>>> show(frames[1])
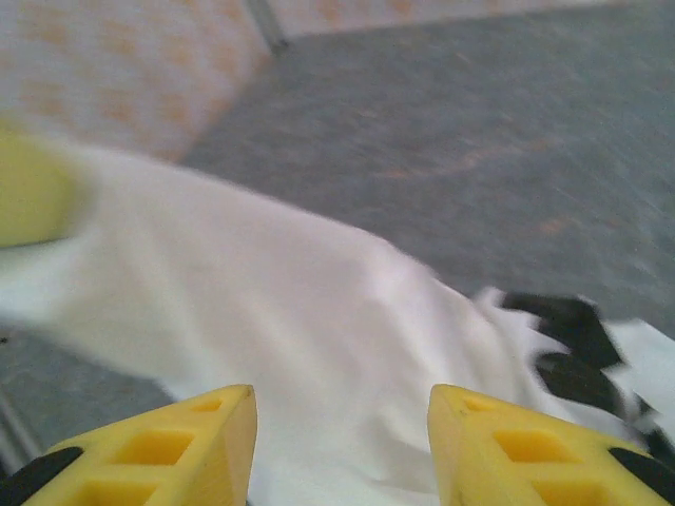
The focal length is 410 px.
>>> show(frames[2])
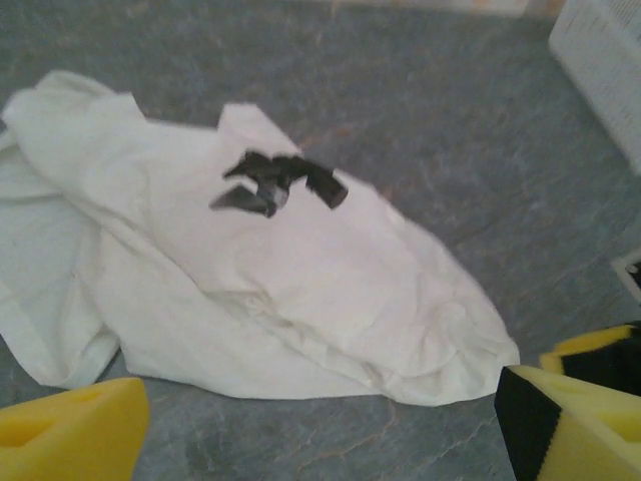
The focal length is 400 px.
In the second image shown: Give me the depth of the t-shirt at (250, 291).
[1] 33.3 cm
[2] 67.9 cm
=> [1]
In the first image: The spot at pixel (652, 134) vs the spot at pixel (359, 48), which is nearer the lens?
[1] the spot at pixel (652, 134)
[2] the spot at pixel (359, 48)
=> [1]
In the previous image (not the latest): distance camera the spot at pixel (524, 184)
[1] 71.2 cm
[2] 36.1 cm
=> [2]
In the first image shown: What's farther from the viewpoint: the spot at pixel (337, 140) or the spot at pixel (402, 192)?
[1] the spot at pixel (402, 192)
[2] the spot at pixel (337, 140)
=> [2]
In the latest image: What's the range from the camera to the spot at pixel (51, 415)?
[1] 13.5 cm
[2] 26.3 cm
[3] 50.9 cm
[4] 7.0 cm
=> [4]
